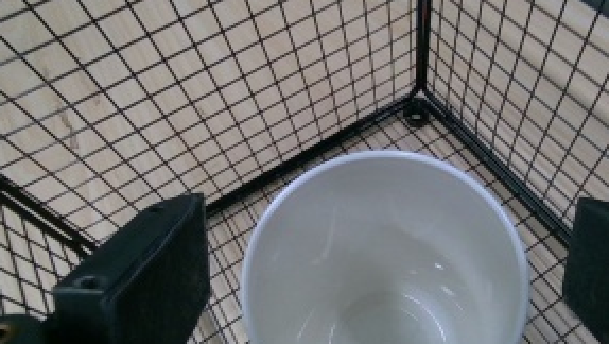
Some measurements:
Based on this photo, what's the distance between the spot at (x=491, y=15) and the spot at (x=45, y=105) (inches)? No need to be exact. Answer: 12 inches
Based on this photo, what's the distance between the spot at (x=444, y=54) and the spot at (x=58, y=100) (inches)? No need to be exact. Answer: 11 inches
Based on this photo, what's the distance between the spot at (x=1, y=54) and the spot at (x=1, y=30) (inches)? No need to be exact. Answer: 1 inch
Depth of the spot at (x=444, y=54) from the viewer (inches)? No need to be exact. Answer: 12 inches
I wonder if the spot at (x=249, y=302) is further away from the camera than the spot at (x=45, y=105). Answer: nope
